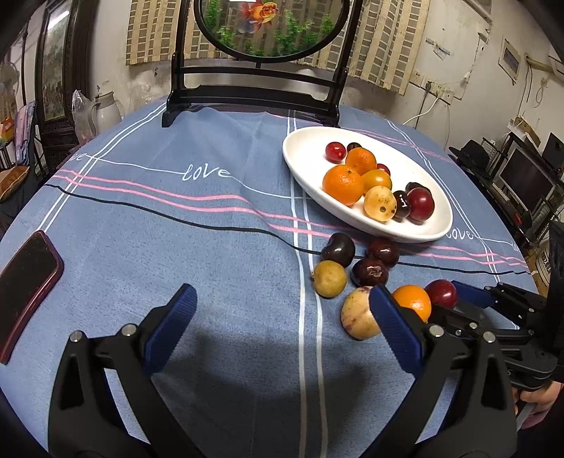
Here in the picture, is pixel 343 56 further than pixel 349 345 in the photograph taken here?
Yes

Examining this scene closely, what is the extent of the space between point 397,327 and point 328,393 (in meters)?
0.075

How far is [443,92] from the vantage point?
81.7 cm

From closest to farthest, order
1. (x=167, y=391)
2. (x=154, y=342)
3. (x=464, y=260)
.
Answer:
(x=154, y=342) < (x=167, y=391) < (x=464, y=260)

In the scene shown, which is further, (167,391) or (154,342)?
(167,391)

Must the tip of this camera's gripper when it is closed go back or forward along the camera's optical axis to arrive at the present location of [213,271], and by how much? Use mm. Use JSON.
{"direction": "forward", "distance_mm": 31}

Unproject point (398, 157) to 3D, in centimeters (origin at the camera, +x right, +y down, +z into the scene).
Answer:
(20.9, -11.8, 33.6)

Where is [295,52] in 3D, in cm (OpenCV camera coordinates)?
(2.7, -33.9, 33.0)

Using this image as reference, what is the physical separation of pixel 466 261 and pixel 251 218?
28.3 centimetres

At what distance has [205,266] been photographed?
164mm

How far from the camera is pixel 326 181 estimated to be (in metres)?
0.220

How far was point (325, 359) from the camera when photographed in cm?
12.7

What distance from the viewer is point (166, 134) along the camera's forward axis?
30.8 centimetres

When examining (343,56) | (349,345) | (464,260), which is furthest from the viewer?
(343,56)

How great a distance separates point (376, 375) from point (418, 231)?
0.178 metres

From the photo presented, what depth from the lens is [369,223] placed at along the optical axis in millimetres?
179

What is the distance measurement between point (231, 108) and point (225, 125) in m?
0.107

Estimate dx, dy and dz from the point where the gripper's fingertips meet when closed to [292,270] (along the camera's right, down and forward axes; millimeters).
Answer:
(8, 2, 38)

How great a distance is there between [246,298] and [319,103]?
42.1 centimetres

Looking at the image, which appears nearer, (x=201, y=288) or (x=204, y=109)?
(x=201, y=288)

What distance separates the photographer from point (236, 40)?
30.5cm

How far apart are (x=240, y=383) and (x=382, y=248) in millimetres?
158

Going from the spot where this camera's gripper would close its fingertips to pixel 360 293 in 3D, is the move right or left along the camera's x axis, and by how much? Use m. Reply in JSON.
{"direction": "right", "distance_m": 0.057}

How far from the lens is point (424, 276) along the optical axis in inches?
7.44

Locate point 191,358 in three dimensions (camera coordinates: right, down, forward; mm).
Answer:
(-58, 87, 111)

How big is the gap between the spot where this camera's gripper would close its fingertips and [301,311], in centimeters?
3.8

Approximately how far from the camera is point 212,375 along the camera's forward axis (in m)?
0.106
